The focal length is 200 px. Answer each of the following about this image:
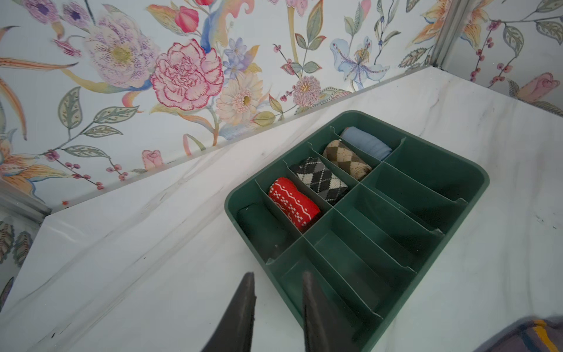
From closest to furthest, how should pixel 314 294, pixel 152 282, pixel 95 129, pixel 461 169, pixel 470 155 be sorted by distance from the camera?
pixel 314 294 < pixel 461 169 < pixel 152 282 < pixel 470 155 < pixel 95 129

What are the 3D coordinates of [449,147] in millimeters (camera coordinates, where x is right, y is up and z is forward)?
(348, 44, 404)

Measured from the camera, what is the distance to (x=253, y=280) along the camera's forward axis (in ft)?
0.292

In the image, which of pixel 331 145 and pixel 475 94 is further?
pixel 475 94

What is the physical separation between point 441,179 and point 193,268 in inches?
16.51

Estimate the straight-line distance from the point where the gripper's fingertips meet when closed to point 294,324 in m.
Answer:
0.216

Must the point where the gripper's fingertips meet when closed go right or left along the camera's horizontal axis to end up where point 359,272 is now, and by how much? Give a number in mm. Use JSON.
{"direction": "right", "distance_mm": 118}

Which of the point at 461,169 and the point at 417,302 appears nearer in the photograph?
the point at 417,302

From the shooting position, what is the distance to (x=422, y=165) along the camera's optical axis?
0.328 metres

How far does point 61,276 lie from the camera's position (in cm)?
35.0

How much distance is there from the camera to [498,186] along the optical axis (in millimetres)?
339

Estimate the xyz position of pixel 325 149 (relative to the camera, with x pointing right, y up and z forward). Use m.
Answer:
(0.087, 0.038, 0.373)

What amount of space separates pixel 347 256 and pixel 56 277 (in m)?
0.506

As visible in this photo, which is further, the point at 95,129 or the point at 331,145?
the point at 95,129

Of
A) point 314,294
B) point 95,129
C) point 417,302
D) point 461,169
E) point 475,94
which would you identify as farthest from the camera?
point 475,94

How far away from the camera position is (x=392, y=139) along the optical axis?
0.353 m

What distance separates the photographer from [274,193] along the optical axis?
1.085 ft

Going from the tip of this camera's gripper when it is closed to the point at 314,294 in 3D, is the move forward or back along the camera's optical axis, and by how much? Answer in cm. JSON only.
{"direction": "back", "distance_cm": 1.8}

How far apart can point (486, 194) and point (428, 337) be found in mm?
247

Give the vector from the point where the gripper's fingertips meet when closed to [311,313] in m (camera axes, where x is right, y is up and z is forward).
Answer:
(0.012, 0.003, -0.024)

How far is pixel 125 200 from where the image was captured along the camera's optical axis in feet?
1.462

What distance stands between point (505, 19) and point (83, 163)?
3.533 ft

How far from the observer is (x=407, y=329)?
240mm

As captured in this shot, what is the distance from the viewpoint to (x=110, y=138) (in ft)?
1.470

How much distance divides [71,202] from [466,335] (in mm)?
788

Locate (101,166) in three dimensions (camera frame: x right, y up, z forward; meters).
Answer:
(-0.430, 0.009, 0.477)

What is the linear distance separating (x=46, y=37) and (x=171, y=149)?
267 mm
